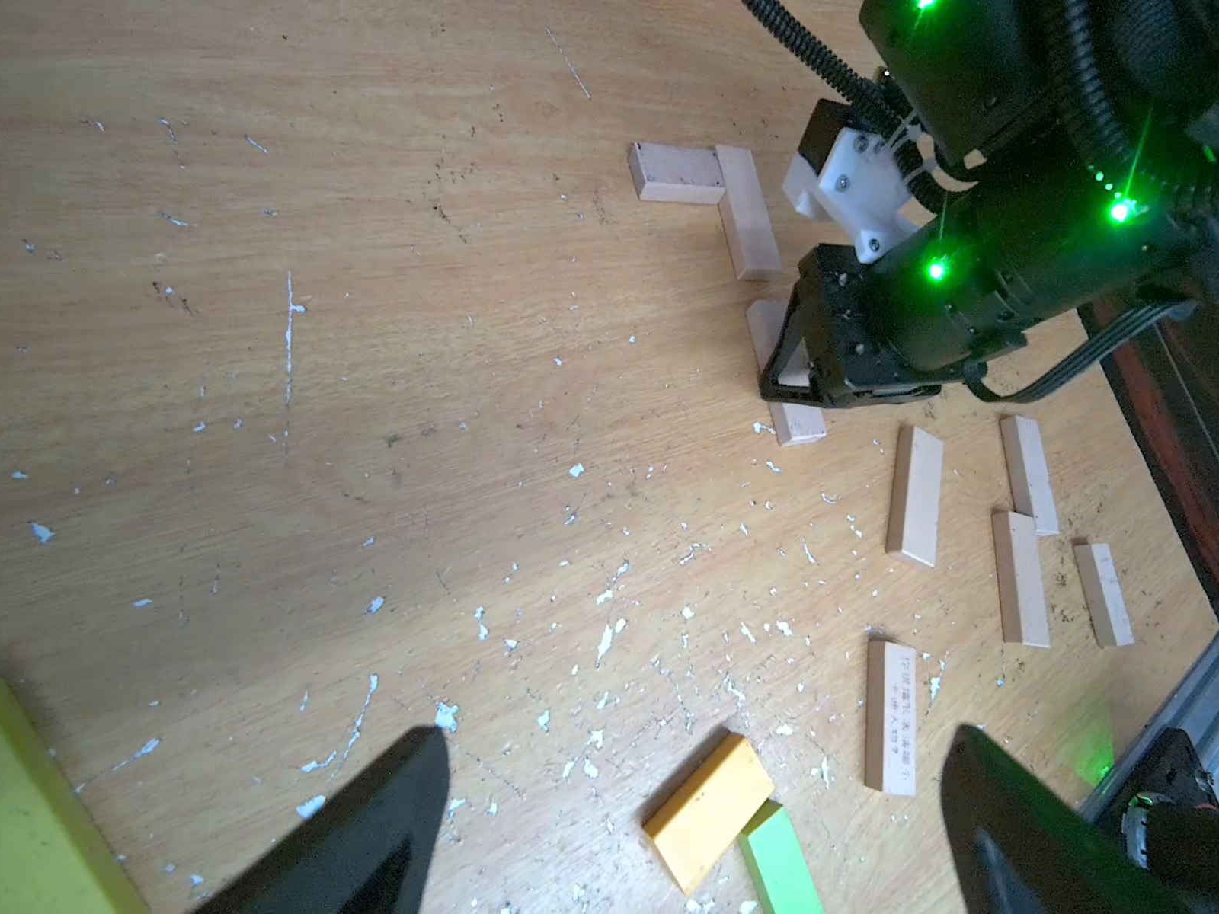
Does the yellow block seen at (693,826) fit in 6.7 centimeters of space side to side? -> Yes.
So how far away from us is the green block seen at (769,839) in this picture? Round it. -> It's roughly 25 centimeters from the lens.
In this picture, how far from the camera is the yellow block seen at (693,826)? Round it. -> Estimated at 23 centimeters.
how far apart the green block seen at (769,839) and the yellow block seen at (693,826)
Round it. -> Somewhere around 4 centimeters.
